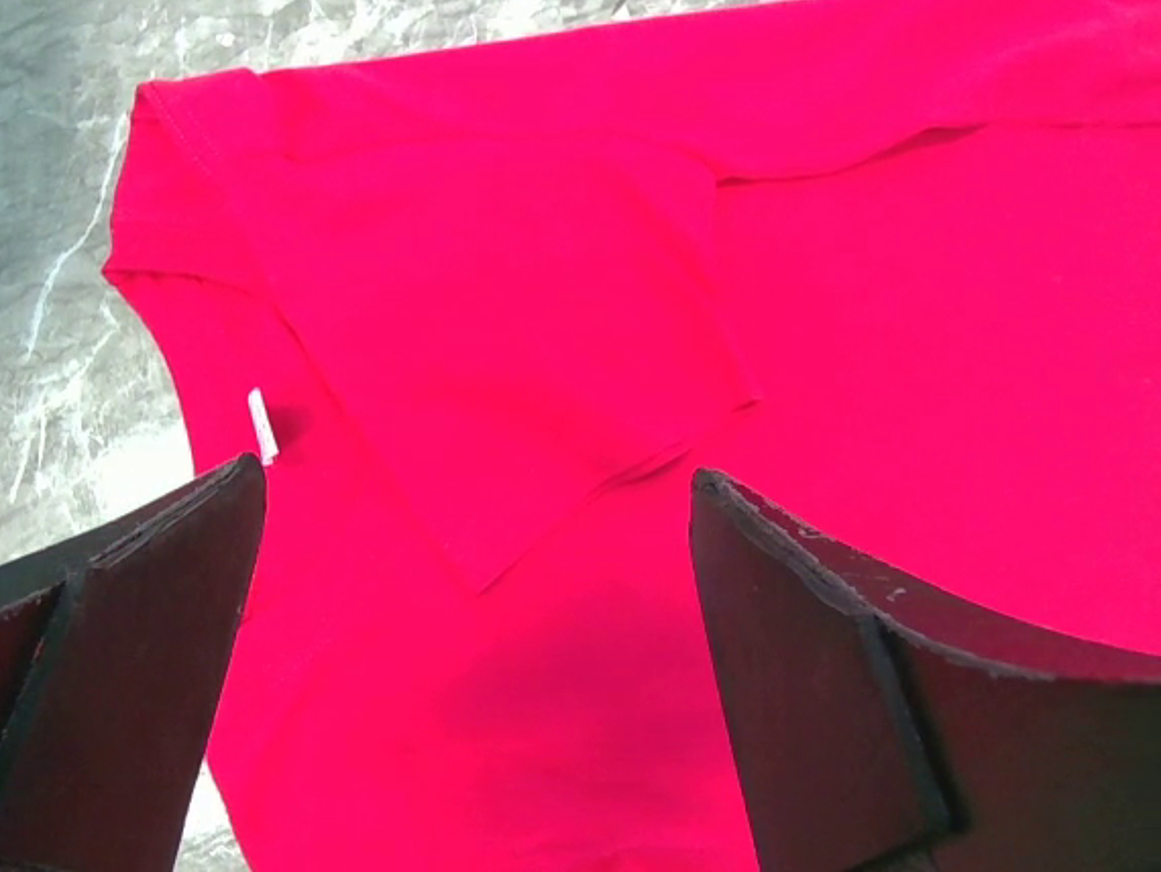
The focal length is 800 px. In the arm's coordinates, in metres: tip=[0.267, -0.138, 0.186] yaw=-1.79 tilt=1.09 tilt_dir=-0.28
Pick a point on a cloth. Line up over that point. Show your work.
Cloth: at (823, 249)
Spot straight below the gripper: (443, 521)
Gap right in the picture ≈ 0.164 m
Gap up in the picture ≈ 0.120 m
Picture right, in the arm's axes = (cos(yaw), sin(yaw)) = (cos(-1.79), sin(-1.79)) = (-0.217, -0.976)
Picture up, in the arm's axes = (-sin(yaw), cos(yaw)) = (0.976, -0.217)
Move = gap right × picture right + gap up × picture up = 0.164 × (-0.217, -0.976) + 0.120 × (0.976, -0.217) = (0.082, -0.186) m
Target = tip + move = (0.267, -0.138) + (0.082, -0.186) = (0.349, -0.324) m
Length of the move = √(0.082² + (-0.186)²) = 0.203 m
Lined up already (within 0.02 m)? 0.203 ≥ 0.02, so no
